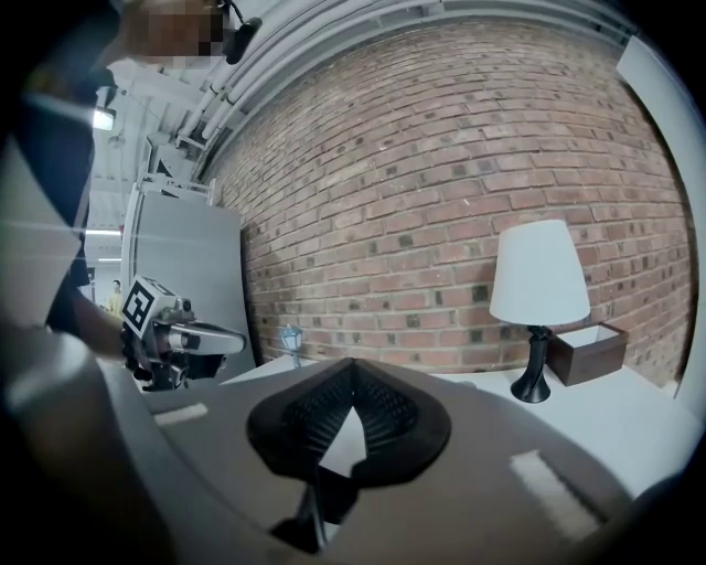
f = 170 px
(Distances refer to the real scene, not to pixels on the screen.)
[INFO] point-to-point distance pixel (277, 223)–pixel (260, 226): 14.8 cm
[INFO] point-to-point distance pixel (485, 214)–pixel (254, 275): 103.4 cm
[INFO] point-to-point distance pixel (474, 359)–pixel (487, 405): 48.9 cm
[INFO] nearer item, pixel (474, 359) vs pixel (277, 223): pixel (474, 359)
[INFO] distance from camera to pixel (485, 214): 37.2 cm
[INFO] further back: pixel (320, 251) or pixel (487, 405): pixel (320, 251)
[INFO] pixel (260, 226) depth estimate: 79.7 cm
